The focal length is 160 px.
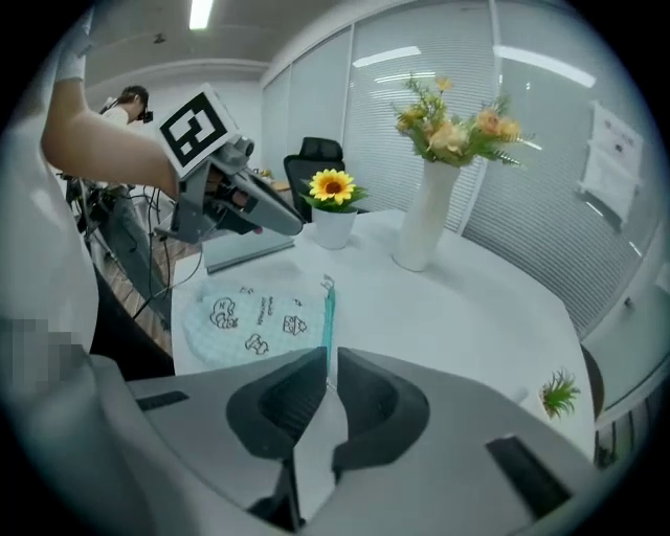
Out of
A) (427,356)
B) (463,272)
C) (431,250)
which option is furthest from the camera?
(463,272)

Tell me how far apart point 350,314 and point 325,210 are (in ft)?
0.764

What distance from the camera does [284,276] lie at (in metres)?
0.297

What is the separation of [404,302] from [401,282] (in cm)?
5.7

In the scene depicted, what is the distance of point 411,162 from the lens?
2.724ft

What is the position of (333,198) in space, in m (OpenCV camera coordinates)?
(0.000, -0.146, 0.312)

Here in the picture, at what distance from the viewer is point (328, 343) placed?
183mm

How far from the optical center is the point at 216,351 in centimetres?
12.4

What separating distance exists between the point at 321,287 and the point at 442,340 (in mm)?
220

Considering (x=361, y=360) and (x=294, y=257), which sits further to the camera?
(x=294, y=257)

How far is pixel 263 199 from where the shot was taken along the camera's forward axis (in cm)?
15.2

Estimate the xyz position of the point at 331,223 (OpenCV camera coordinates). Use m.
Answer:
(-0.004, -0.102, 0.347)

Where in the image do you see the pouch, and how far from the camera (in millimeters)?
(251, 320), 158 millimeters

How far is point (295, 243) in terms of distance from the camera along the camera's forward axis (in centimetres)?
40.9

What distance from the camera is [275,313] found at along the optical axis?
180 mm

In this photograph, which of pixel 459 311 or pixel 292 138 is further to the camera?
pixel 292 138

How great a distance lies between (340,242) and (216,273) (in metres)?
0.288

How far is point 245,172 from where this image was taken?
155mm
